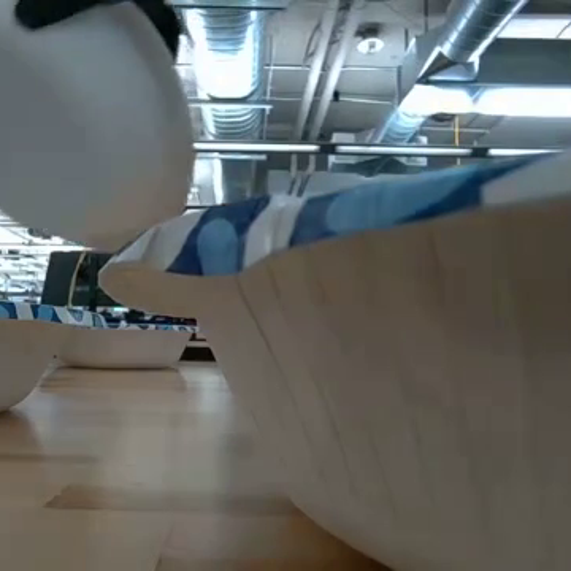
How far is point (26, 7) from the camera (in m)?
0.221
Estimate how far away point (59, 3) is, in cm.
22.8
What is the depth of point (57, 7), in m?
0.228
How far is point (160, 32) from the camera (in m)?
0.321
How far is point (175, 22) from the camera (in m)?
0.309
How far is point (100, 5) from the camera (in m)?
0.242
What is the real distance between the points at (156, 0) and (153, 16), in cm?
1.1
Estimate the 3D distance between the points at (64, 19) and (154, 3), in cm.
5.1
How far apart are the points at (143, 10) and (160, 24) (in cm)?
5.5
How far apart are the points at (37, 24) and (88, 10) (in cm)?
2.5
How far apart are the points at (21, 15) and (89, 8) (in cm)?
3.1
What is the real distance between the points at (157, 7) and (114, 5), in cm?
2.9
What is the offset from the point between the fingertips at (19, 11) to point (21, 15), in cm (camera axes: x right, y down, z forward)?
0.1, 0.2, -0.1
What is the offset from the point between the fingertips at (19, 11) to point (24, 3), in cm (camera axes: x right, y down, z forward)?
0.4, -0.2, -0.3
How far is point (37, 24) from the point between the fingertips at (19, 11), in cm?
0.8
